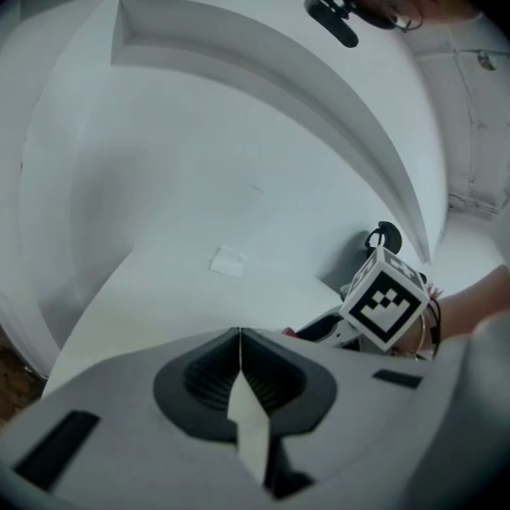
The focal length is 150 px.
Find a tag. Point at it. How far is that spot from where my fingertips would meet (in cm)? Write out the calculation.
Where the fingertips would meet: pixel (253, 324), depth ≈ 11.0 cm
Tag: pixel (226, 262), depth ≈ 52.0 cm
Forward = object depth − fingertip depth = 52.0 − 11.0 = 41.0 cm
Right of the fingertips ≈ -6.7 cm
Down from the fingertips ≈ -2.8 cm
Distance = √(forward² + right² + down²) = √(41.0² + (-6.7)² + (-2.8)²) = 41.6 cm
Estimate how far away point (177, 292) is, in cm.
31.2
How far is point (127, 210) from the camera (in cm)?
36.0
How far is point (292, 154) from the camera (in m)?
0.446
